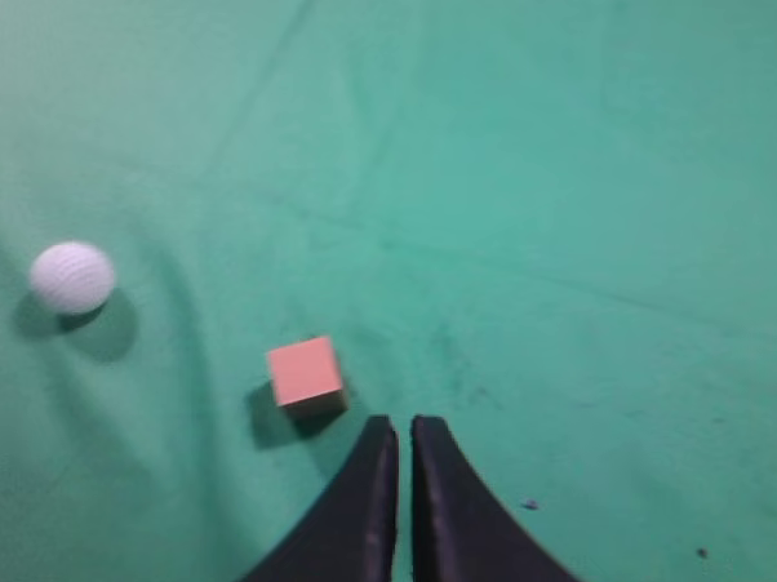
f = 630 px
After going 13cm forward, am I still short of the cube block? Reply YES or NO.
YES

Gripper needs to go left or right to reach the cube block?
left

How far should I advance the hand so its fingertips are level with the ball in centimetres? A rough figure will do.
21cm

